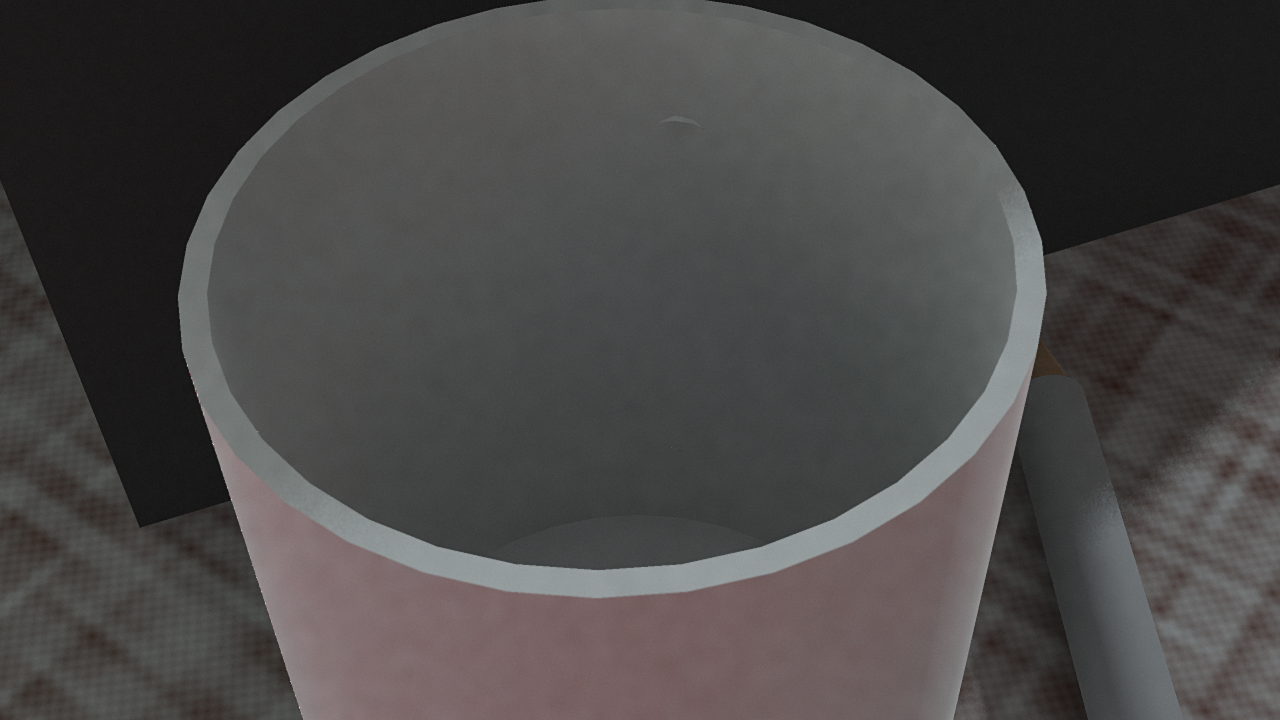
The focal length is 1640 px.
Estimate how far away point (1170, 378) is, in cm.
30.5
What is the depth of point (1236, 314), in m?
0.32
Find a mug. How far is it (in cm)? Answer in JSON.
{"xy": [617, 370], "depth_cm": 25.4}
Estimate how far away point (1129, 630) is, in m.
0.25
